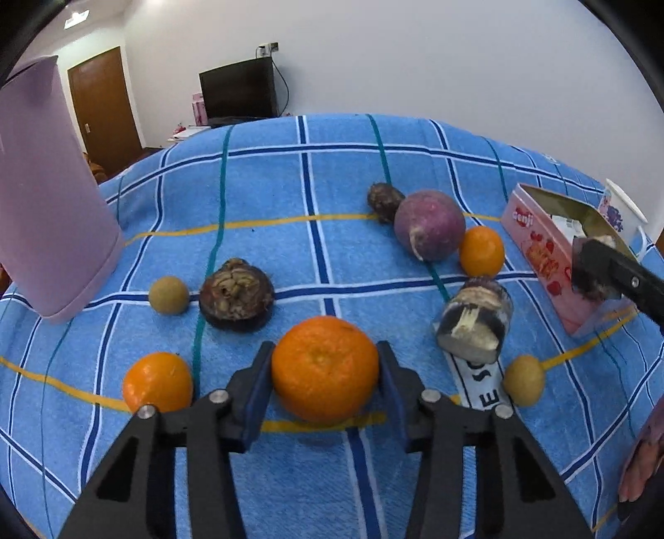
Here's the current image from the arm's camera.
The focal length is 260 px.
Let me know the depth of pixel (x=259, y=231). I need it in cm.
19.8 centimetres
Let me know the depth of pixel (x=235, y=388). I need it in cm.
8.1 centimetres
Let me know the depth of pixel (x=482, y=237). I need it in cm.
15.1 centimetres
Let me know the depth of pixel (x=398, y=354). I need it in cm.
12.9 centimetres
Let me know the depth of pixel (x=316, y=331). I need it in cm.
10.3 centimetres
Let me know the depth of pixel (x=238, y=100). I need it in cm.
134.5 centimetres
